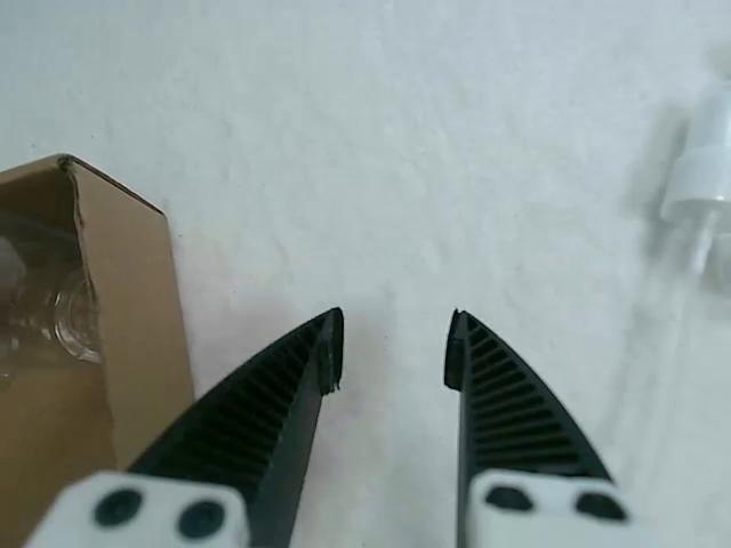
At what distance from the camera does the box located at (114,308) appear? (Unit: m) A rough figure will do. Return JSON.
Answer: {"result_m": 0.15}
From the camera's point of view, which is nearer: the spot at (420,430) or the spot at (424,152)? Return JSON.
Answer: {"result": "spot at (420,430)"}
Guess how far the spot at (624,246) is from the lens. (Unit: m) A rough figure will do. Return JSON.
Answer: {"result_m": 0.18}
What's the range from the camera to the spot at (367,453)? (Unit: m) A rough figure will do. Return JSON.
Answer: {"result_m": 0.17}
Determine whether the spot at (577,260) or the spot at (275,72) is closer to the camera. Return JSON.
Answer: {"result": "spot at (577,260)"}
Find the depth of the spot at (625,333). (Unit: m) A rough figure will do. Return JSON.
Answer: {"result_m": 0.17}
